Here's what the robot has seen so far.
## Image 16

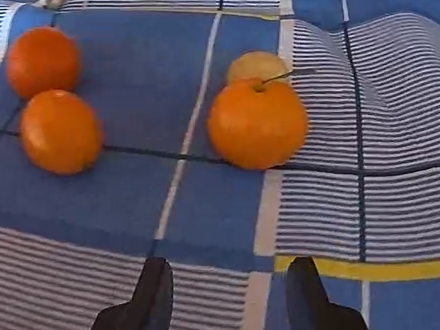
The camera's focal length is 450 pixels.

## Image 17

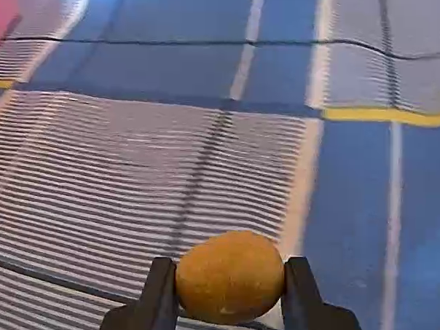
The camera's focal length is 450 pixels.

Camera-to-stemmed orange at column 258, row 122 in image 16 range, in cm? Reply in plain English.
17.5 cm, roughly.
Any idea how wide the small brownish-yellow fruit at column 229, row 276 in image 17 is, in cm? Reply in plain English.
My estimate is 2.8 cm.
